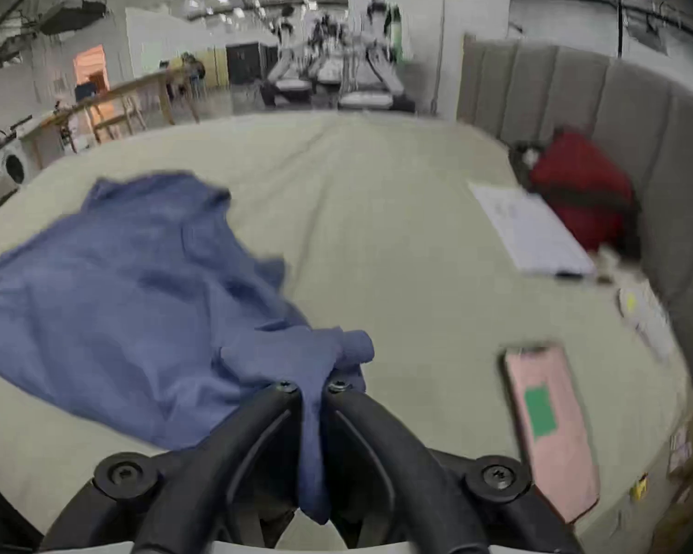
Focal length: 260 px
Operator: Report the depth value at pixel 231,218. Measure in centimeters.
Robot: about 31.3 centimeters
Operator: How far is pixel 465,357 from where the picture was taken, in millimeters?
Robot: about 200 millimeters
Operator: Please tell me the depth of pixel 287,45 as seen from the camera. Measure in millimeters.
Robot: about 2435 millimeters
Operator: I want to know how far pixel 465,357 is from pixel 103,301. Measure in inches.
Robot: about 12.8 inches
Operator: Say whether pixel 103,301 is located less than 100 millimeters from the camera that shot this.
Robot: no
